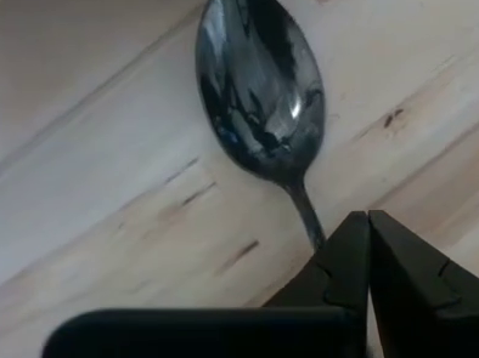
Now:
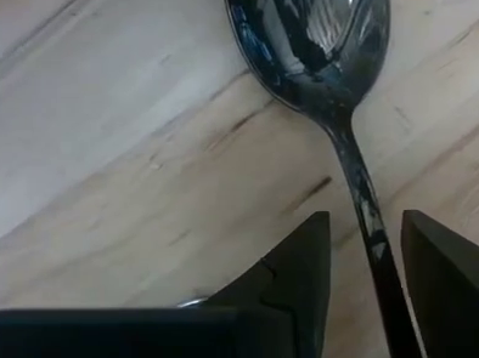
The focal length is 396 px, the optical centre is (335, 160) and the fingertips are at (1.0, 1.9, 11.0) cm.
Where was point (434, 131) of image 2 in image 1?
[342, 205]
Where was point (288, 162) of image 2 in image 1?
[225, 229]
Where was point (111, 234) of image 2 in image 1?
[83, 285]
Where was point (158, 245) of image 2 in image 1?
[121, 294]
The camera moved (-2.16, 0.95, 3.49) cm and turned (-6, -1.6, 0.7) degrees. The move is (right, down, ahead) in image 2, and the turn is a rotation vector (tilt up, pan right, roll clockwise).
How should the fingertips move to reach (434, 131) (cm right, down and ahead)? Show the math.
In image 1: (342, 205)
Lens distortion: small
With the camera's turn undone = (342, 205) rotated by (6, 1.6, -0.7) degrees = (353, 163)
Shift in x = 353 - 434 = -81 px
Pixels from centre = 353 - 335 = 18 px
Depth = (focal length * move right - pixels from centre * move ahead) / shift = (396 * (-2.16) - 18 * 3.49) / (-81) = (-855.36 - 62.82) / (-81) = -918.18 / (-81) = 11.3 cm
Right of the camera = (x - centre x) * depth / focal length = (434 - 335) * 11.3 / 396 = 2.8 cm
Down from the camera = (y - centre y) * depth / focal length = (131 - 160) * 11.3 / 396 = -0.8 cm
From the fingertips = (right, down, depth) - fingertips = (2.8, -0.8, 11.3) - (1.0, 1.9, 11.0) = (1.8, -2.7, 0.3) cm
Between the fingers? no
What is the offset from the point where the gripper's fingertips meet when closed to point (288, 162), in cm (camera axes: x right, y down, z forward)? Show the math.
In image 1: (225, 229)
Lens distortion: small
With the camera's turn undone = (225, 229) rotated by (6, 1.6, -0.7) degrees = (239, 188)
Shift in x = 239 - 288 = -49 px
Pixels from centre = 239 - 335 = -96 px
Depth = (focal length * move right - pixels from centre * move ahead) / shift = (396 * (-2.16) - (-96) * 3.49) / (-49) = (-855.36 - (-335.04)) / (-49) = -520.32 / (-49) = 10.6 cm
Right of the camera = (x - centre x) * depth / focal length = (288 - 335) * 10.6 / 396 = -1.3 cm
Down from the camera = (y - centre y) * depth / focal length = (162 - 160) * 10.6 / 396 = 0.1 cm
From the fingertips = (right, down, depth) - fingertips = (-1.3, 0.1, 10.6) - (1.0, 1.9, 11.0) = (-2.3, -1.8, -0.4) cm
Between the fingers? no
